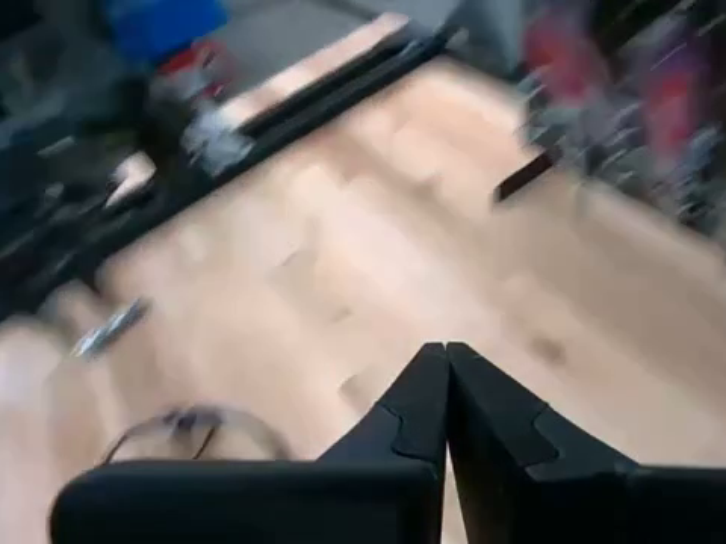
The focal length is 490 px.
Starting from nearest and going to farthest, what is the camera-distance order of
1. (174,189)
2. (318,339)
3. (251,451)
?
(251,451)
(318,339)
(174,189)

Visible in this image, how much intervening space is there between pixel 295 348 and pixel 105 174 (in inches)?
7.96

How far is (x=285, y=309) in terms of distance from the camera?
0.450 m

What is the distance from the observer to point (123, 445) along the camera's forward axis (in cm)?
40.9

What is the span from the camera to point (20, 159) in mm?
332

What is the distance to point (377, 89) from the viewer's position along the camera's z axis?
0.642 metres

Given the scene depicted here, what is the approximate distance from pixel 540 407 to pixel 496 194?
407mm

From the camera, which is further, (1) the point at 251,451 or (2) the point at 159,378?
(2) the point at 159,378

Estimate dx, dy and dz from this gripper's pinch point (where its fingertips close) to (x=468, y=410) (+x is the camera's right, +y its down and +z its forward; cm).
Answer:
(-0.1, 0.4, -2.7)

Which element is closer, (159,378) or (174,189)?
(159,378)

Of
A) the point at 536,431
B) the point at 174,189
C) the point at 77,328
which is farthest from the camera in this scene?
the point at 174,189

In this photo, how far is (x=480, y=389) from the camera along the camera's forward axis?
0.079m

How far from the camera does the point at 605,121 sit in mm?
288

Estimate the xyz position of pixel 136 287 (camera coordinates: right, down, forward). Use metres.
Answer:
(-0.238, 0.017, 0.532)

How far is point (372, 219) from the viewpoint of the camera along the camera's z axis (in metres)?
0.490

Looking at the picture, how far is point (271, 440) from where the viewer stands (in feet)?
1.216

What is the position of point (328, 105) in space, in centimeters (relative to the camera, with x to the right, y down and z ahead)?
(-4.2, -21.2, 62.6)

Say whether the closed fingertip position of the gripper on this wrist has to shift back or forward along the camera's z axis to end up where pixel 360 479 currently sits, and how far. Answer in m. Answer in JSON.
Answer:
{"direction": "back", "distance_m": 0.074}

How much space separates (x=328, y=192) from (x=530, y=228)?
0.223 meters

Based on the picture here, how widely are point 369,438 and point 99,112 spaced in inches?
20.36

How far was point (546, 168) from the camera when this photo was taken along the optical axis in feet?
1.517

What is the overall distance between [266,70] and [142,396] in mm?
2454

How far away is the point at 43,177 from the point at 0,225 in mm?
43

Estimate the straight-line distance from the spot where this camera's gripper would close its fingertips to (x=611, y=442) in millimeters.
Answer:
251

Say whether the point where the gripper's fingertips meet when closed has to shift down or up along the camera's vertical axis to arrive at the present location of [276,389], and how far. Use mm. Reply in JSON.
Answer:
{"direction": "down", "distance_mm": 76}

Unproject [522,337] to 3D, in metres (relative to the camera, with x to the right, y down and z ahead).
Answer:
(0.121, 0.050, 0.361)

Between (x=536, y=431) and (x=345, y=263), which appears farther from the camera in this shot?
(x=345, y=263)
